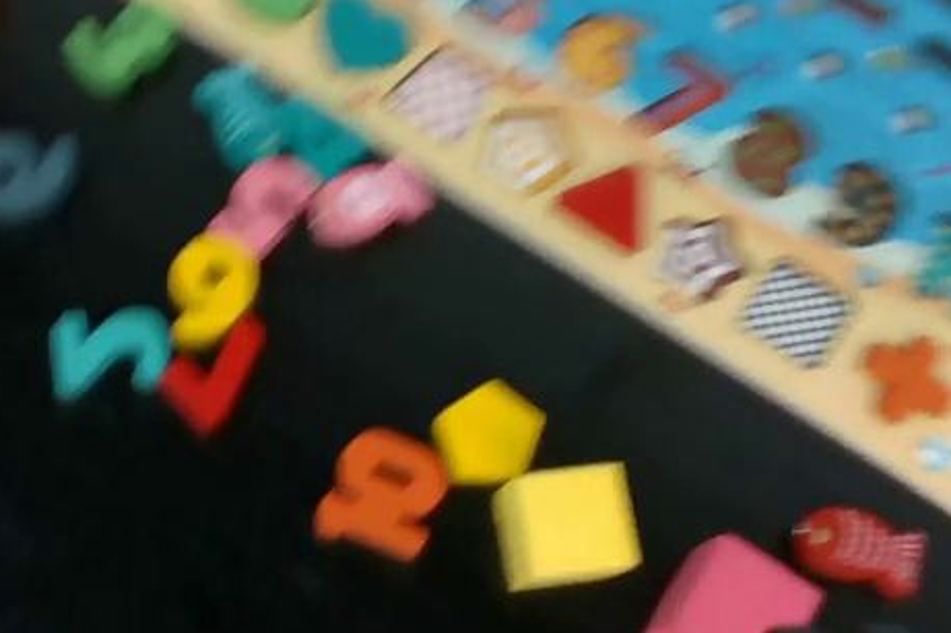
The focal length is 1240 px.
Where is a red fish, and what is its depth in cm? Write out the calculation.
Pixel: (840, 543)
Edges: (795, 530), (922, 567)
Size in the image = sqrt((922 - 795)^2 + (567 - 530)^2) = 132 px
True size ≈ 4.9 cm
Distance from the camera = focal length * true size / size in the image = 1240 * 4.9 / 132 = 46.0 cm
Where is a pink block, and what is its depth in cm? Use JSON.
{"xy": [731, 594], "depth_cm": 43.7}
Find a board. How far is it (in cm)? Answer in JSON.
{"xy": [671, 85], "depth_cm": 52.9}
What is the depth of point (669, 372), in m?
0.50
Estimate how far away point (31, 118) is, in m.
0.50
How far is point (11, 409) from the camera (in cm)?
46.4
